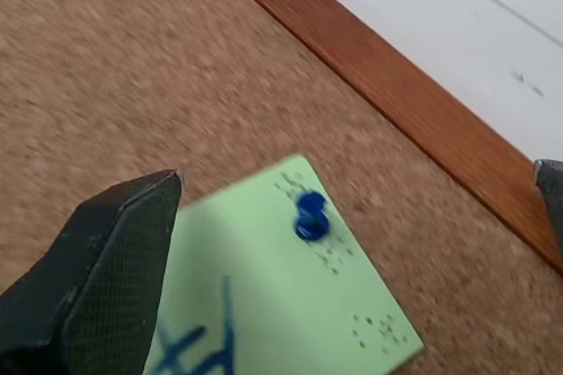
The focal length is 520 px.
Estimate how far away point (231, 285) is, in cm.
10.6
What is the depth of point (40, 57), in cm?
13.4
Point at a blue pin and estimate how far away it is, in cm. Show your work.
Position in the image: (311, 217)
Edges: (312, 190), (312, 240)
Span in pixels = 240 − 190 = 50 px
Real span ≈ 1.1 cm
Depth = focal length × real span ÷ span in pixels = 520 × 1.1 ÷ 50 = 11.4 cm
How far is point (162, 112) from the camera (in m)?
0.128
